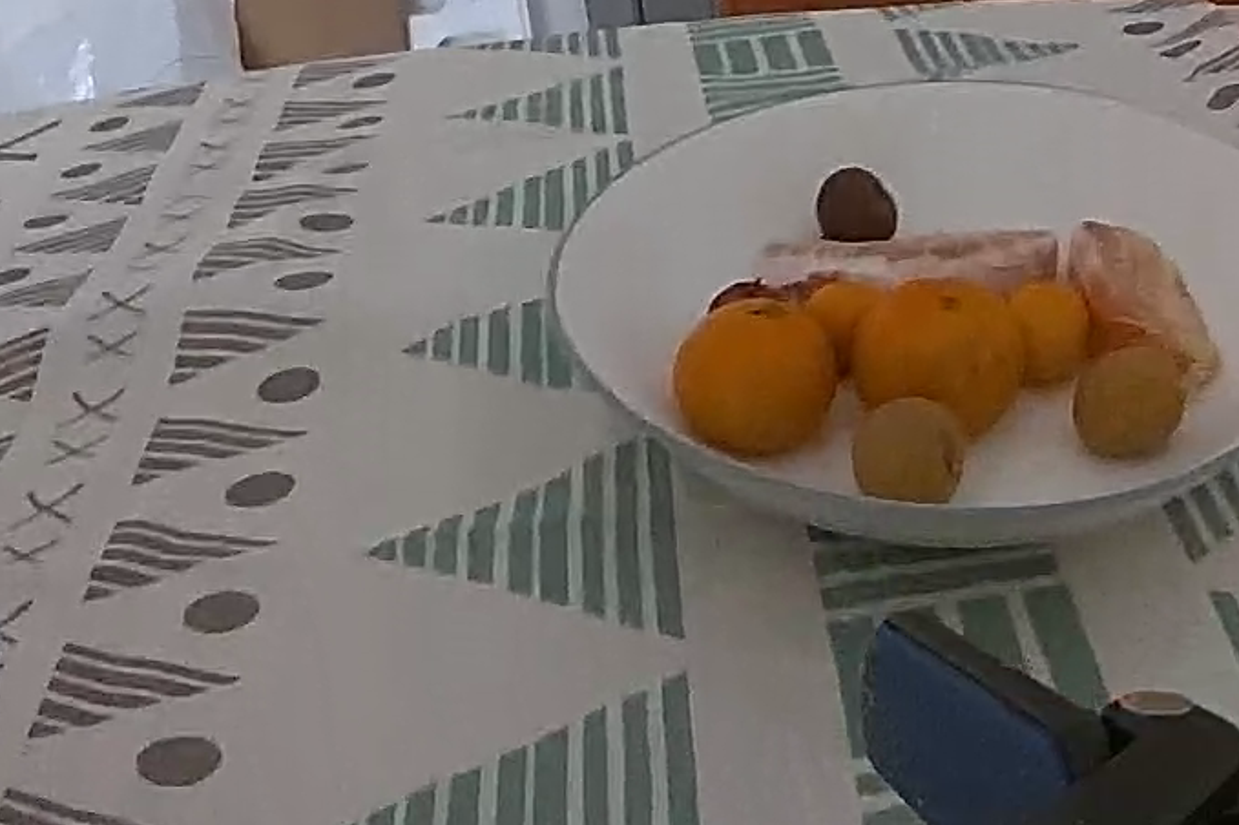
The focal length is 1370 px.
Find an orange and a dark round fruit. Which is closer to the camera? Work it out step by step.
Orange: pixel (760, 360), depth ≈ 31.1 cm
Dark round fruit: pixel (851, 203), depth ≈ 38.5 cm
Depths: 31.1 < 38.5
Closer: orange
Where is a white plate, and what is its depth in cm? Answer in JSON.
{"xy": [962, 154], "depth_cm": 39.4}
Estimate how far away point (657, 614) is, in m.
0.291
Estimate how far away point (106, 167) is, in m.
0.578
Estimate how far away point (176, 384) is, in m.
0.413
